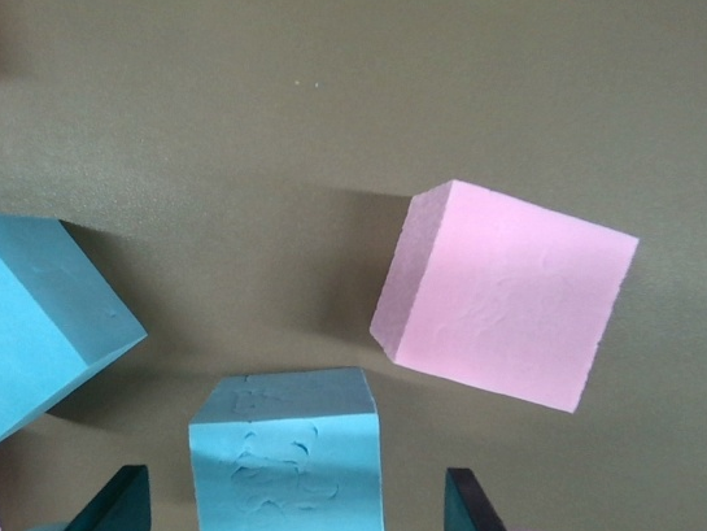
**Supposing the image were spun a quarter turn four times, would the pink block near (506, 294) lie to the right or left of the blue block near (288, 475)?**
right

**If the pink block near (506, 294) were shoved to the right across the picture, would it head toward the edge or the middle?**
the edge

